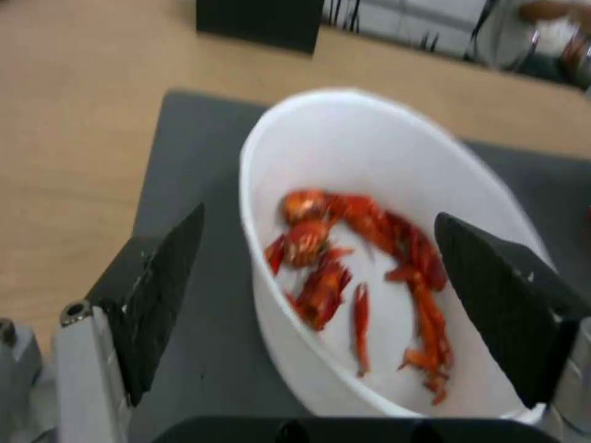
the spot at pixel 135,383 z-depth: 8.0 cm
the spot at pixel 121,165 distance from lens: 31.9 cm
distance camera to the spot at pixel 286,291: 26.1 cm
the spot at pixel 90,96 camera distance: 36.4 cm
